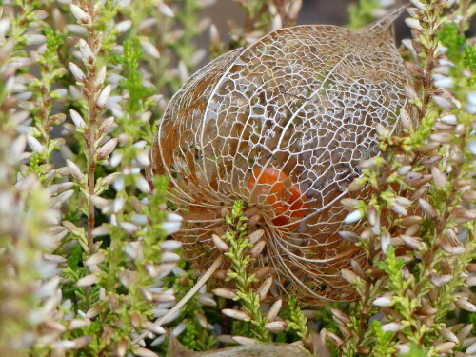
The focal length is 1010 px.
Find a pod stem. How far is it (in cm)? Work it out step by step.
Pixel: (185, 297)
Opposite edges: (132, 343), (222, 261)
Apparent size = √((222 - 132)² + (343 - 261)²) = 122 px
Real size ≈ 1.9 cm
Depth = focal length × real size / apparent size = 1010 × 1.9 / 122 = 15.7 cm
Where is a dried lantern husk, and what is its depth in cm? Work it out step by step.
Pixel: (282, 145)
Opposite edges: (205, 267), (402, 8)
Apparent size = √((402 - 205)² + (267 - 8)²) = 325 px
Real size ≈ 5.2 cm
Depth = focal length × real size / apparent size = 1010 × 5.2 / 325 = 16.2 cm
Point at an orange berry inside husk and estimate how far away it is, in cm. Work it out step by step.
Pixel: (279, 195)
Opposite edges: (256, 168), (299, 218)
Apparent size = √((299 - 256)² + (218 - 168)²) = 66 px
Real size ≈ 1.0 cm
Depth = focal length × real size / apparent size = 1010 × 1.0 / 66 = 15.3 cm
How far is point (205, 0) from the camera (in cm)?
21.0
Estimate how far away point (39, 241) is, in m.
0.123
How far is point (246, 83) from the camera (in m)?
0.161
